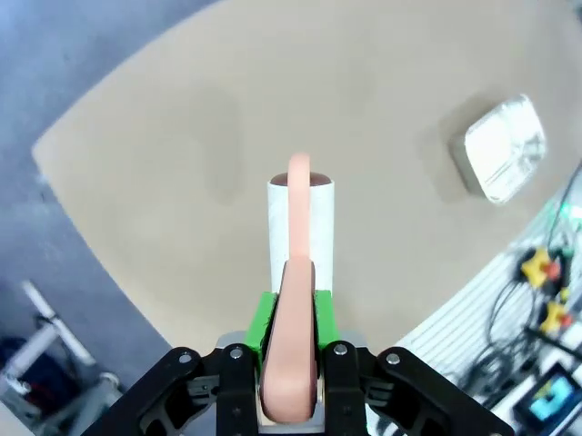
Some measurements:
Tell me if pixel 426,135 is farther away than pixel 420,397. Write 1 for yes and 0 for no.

1

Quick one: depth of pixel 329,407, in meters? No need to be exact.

0.08 m.

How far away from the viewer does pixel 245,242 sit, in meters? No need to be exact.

0.45 m.

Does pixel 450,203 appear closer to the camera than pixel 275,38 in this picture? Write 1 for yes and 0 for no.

0

